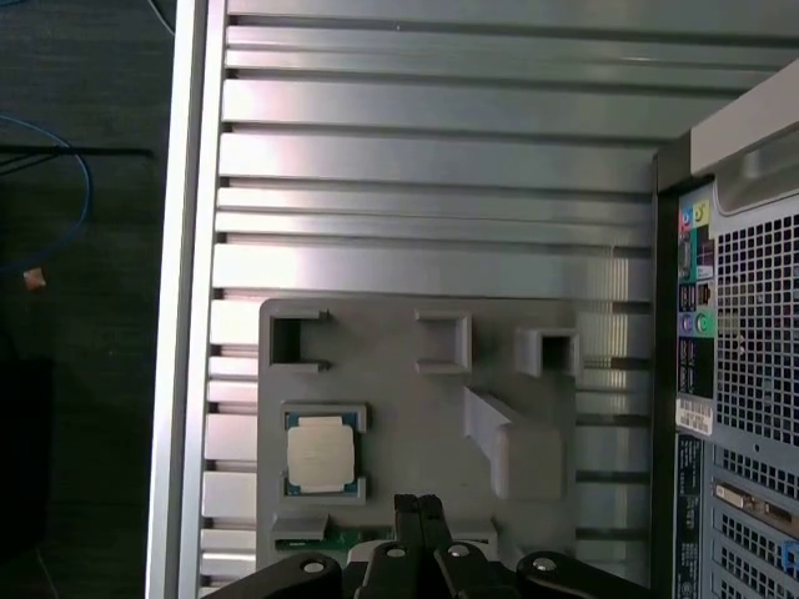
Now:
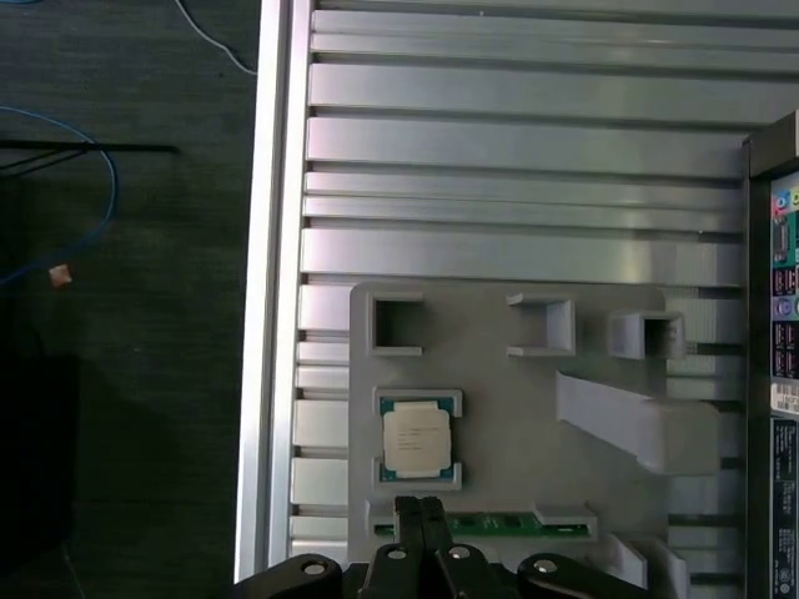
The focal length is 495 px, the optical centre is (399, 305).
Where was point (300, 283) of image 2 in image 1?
[212, 299]
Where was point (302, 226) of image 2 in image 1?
[215, 242]
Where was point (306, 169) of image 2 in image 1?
[219, 184]
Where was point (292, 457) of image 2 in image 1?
[204, 471]
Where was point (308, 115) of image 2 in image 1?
[222, 131]
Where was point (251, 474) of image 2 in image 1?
[163, 488]
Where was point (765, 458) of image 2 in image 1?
[670, 473]
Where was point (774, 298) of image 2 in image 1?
[680, 314]
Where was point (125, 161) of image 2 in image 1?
[99, 164]
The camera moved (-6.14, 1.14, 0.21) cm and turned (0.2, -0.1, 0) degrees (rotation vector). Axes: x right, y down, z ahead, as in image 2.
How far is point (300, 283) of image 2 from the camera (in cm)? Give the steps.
In image 1: (212, 299)
Lens distortion: small
Corrected for the turn = (212, 299) rotated by (-0.2, 0.1, 0) degrees = (213, 301)
Disparity in x = 213 - 300 = -87 px
Pixels from centre = 213 - 399 = -186 px
Depth = (focal length * move right - pixels from centre * move ahead) / disparity = (495 * (-6.14) - (-186) * 0.21) / (-87) = (-3039.3 - (-39.06)) / (-87) = -3000.24 / (-87) = 34.5 cm
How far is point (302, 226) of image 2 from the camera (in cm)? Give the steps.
In image 1: (215, 242)
Lens distortion: small
Corrected for the turn = (215, 242) rotated by (-0.2, 0.1, 0) degrees = (216, 244)
Disparity in x = 216 - 302 = -86 px
Pixels from centre = 216 - 399 = -183 px
Depth = (focal length * move right - pixels from centre * move ahead) / disparity = (495 * (-6.14) - (-183) * 0.21) / (-86) = (-3039.3 - (-38.43)) / (-86) = -3000.87 / (-86) = 34.9 cm
